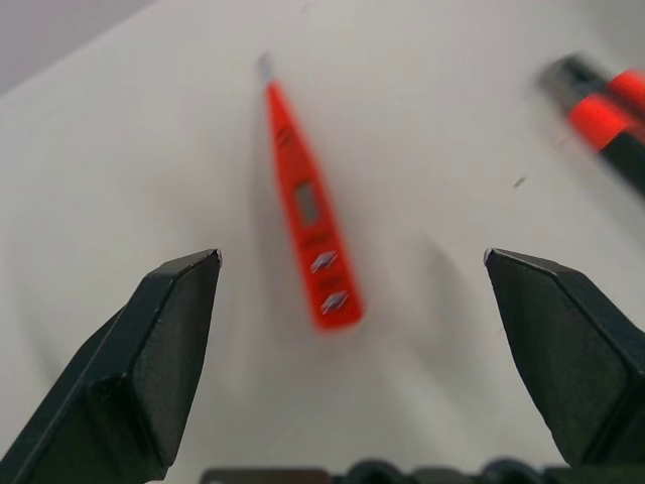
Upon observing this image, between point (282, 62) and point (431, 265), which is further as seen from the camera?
point (282, 62)

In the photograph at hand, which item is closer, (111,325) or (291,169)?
(111,325)

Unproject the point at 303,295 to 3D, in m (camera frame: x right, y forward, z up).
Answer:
(-0.006, 0.130, -0.017)

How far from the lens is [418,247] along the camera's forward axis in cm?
13.5

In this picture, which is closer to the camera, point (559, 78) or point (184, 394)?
point (184, 394)

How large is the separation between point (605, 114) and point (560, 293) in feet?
0.340

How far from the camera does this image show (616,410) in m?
0.060

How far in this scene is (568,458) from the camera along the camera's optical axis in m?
0.071

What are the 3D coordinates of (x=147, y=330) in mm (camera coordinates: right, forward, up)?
(-28, 64, -14)

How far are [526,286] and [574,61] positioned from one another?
0.382 ft

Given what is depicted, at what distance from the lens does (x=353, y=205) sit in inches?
5.51

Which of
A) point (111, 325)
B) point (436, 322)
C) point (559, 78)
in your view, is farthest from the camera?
point (559, 78)

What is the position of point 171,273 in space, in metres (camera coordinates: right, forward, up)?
(-0.029, 0.076, -0.006)

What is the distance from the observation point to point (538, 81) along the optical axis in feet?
0.500

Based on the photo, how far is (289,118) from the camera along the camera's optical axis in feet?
0.498

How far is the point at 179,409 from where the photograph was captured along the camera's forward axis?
0.240 ft

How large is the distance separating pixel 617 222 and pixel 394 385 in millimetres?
94

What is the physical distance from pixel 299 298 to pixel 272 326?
0.040ft

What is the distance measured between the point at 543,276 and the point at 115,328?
0.258ft

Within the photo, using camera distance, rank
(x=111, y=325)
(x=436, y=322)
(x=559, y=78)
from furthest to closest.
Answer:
(x=559, y=78) > (x=436, y=322) > (x=111, y=325)

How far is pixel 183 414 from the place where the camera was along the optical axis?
0.248ft

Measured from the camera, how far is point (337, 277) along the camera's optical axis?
128mm
